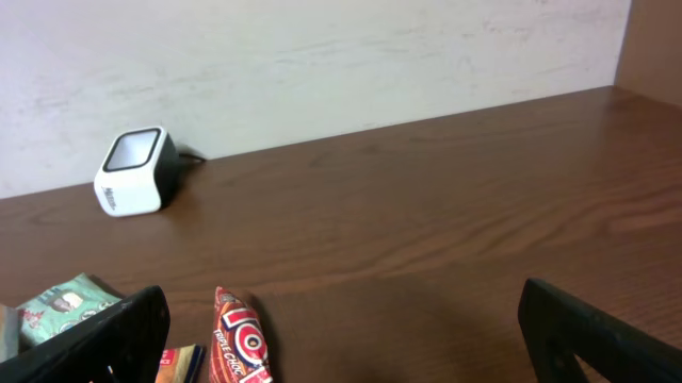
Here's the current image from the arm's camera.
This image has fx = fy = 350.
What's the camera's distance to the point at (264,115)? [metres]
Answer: 0.575 metres
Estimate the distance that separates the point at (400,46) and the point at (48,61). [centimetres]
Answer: 52.7 centimetres
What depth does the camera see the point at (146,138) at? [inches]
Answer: 19.8 inches
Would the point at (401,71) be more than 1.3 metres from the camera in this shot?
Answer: no
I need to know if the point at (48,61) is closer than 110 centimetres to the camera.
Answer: yes
